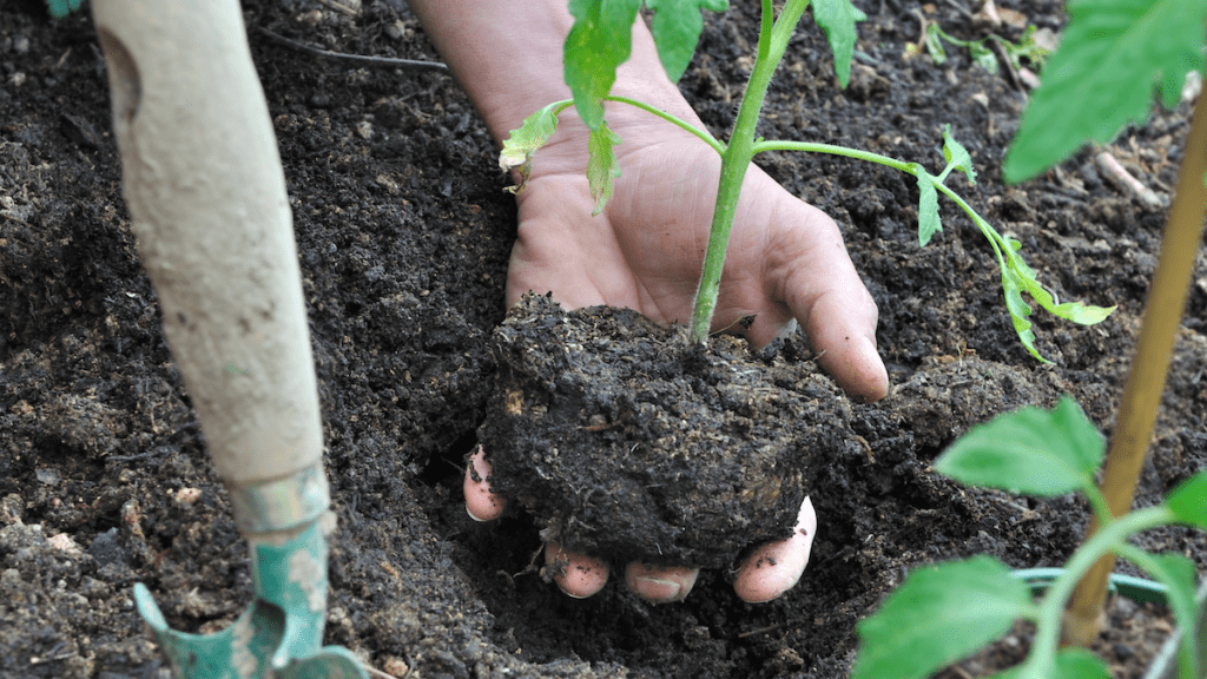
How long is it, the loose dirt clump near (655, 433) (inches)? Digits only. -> 3.5
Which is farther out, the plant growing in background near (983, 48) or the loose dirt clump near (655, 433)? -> plant growing in background
